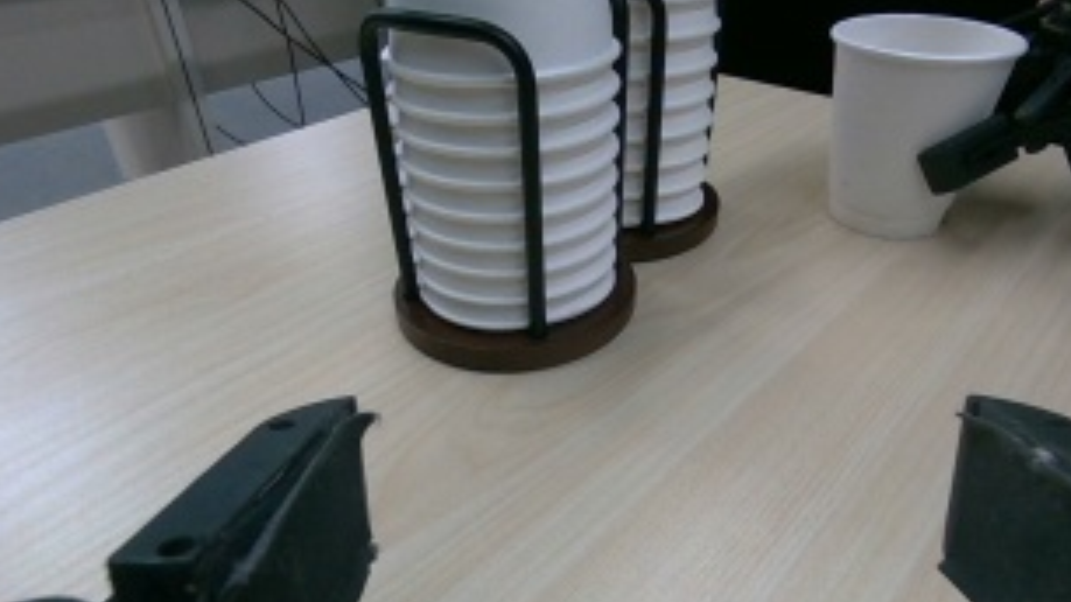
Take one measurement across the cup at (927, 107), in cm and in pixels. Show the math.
Physical size ≈ 11.0 cm
Edge pixels: (927, 15), (927, 232)
Size in the image = 232 - 15 = 217 px
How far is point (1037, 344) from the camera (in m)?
0.305
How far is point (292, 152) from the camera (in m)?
0.469
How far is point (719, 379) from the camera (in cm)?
29.0
